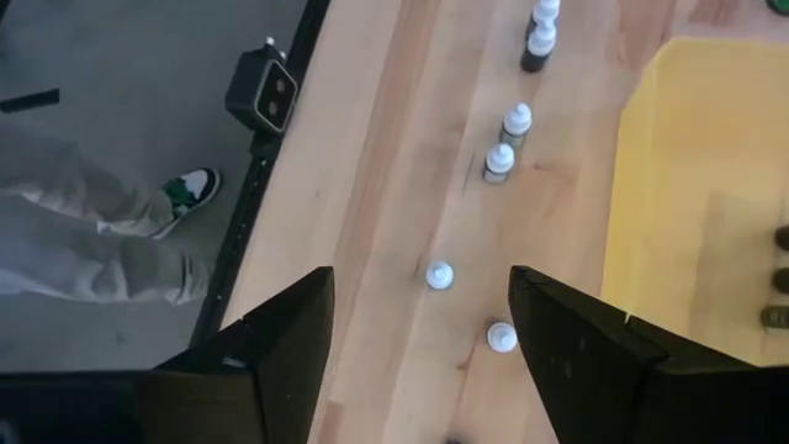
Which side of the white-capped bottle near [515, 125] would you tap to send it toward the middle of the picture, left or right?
right
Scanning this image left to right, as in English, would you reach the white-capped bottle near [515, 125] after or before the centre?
after
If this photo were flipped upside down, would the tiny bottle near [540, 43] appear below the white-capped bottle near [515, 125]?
yes
